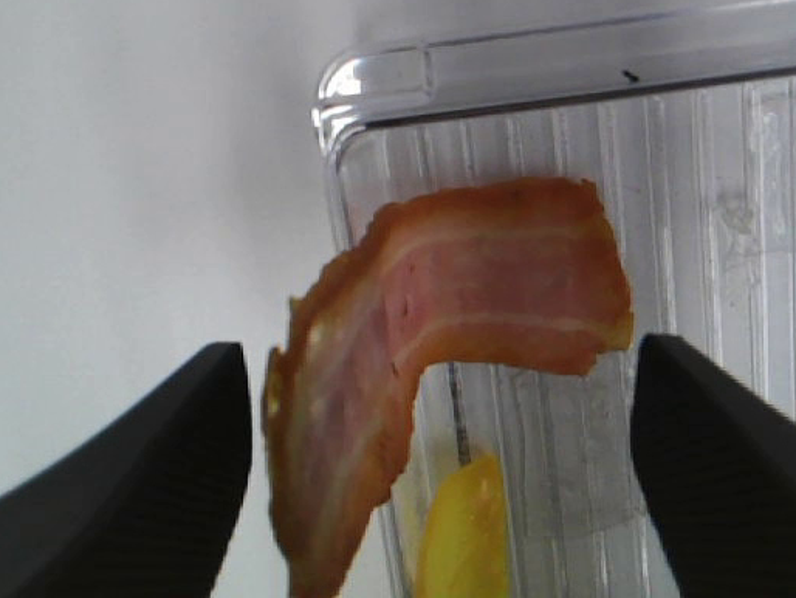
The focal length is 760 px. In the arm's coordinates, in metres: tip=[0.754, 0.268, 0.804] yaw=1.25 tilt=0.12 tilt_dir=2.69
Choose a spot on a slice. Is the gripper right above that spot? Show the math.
Slice: pixel (497, 273)
Where the gripper would land: (430, 267)
Offset right in the image: about 0.017 m
Offset up in the image: about -0.004 m
Image right, in the arm's axes = (cos(yaw), sin(yaw)) = (cos(1.25), sin(1.25)) = (0.315, 0.949)
Image up, in the arm's axes = (-sin(yaw), cos(yaw)) = (-0.949, 0.315)
Move = offset right * image right + offset up * image up = 0.017 * (0.315, 0.949) + (-0.004) * (-0.949, 0.315) = (0.009, 0.015) m
New position = tip + move = (0.754, 0.268) + (0.009, 0.015) = (0.763, 0.283) m
Length of the move = sqrt(0.009^2 + 0.015^2) = 0.017 m
Lined up (within 0.02 m)? 0.017 < 0.02, so yes
